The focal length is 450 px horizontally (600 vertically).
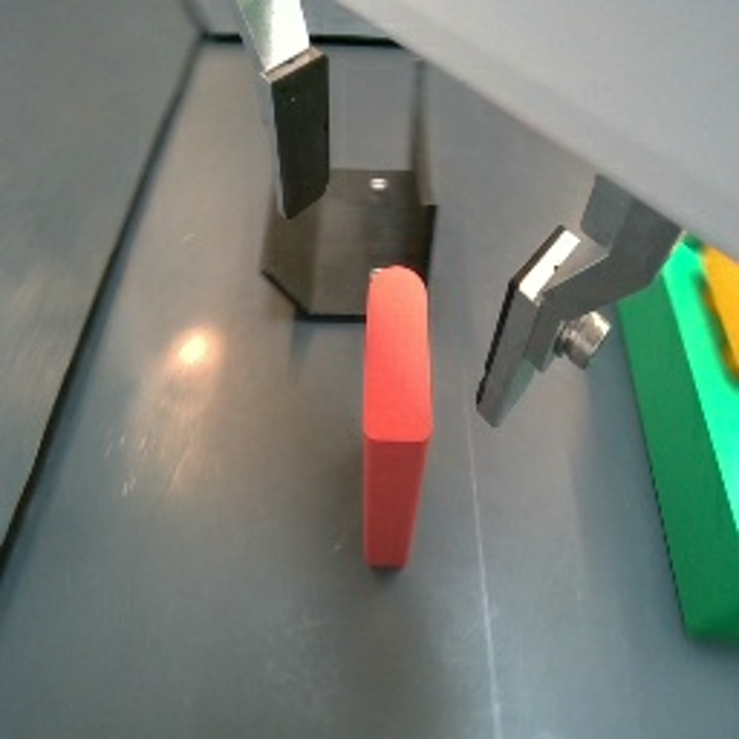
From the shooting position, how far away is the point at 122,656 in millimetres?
215

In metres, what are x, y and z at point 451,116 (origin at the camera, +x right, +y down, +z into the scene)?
(0.084, -0.178, 0.417)

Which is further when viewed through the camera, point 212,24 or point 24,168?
point 212,24

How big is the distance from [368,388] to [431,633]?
0.11m

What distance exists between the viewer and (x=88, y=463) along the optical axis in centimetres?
26.1

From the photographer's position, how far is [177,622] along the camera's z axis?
22.3 centimetres

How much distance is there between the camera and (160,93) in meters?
0.41

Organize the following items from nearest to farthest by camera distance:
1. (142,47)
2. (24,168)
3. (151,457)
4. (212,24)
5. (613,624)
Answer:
(613,624)
(151,457)
(24,168)
(142,47)
(212,24)

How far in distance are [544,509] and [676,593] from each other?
69 millimetres

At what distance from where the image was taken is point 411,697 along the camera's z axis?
0.21 m

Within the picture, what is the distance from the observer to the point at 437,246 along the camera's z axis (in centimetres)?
34.1

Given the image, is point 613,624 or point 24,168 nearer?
point 613,624

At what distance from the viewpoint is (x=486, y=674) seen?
0.697ft

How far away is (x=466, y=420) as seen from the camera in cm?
27.4

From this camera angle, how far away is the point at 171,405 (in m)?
0.28

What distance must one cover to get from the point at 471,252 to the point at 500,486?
0.469 ft

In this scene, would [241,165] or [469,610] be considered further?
[241,165]

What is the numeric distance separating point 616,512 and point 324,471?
16.3 centimetres

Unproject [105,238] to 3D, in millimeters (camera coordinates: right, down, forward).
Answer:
(-185, -73, 325)

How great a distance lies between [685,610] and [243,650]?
216 millimetres

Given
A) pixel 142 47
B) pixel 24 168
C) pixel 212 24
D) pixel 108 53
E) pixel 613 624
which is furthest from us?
pixel 212 24

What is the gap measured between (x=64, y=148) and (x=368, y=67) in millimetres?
281

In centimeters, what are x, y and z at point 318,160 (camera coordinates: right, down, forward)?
(-1.5, -5.7, 16.1)
